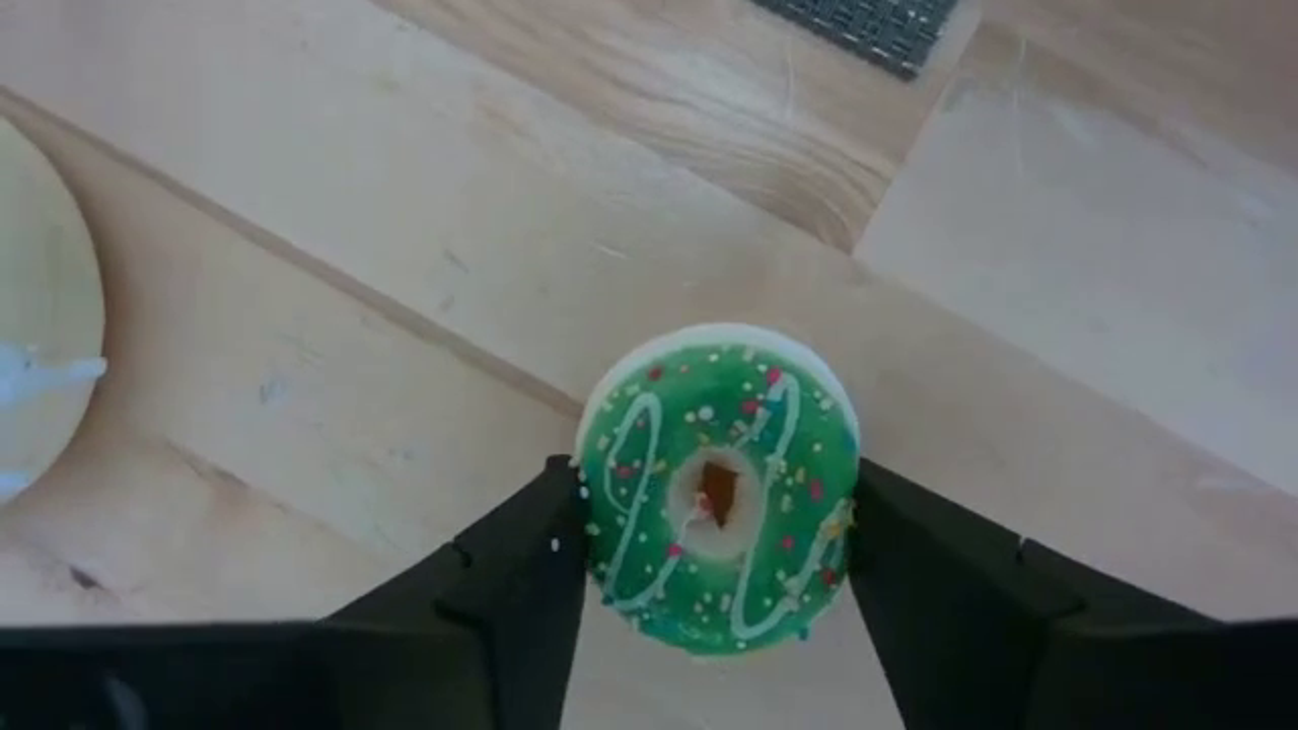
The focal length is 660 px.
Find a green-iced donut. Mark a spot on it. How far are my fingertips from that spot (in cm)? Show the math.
Where the fingertips would meet: pixel (715, 481), depth: about 10.9 cm
Green-iced donut: pixel (723, 404), depth: about 9.4 cm
Ahead = object depth - fingertip depth = 9.4 - 10.9 = -1.5 cm
Right of the fingertips: about 0.0 cm
Down from the fingertips: about -1.3 cm
Total distance = sqrt(ahead^2 + right^2 + down^2) = sqrt((-1.5)^2 + 0.0^2 + (-1.3)^2) = 2.0 cm
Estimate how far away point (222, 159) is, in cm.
11.5
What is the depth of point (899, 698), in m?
0.086
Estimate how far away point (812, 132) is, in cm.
10.8
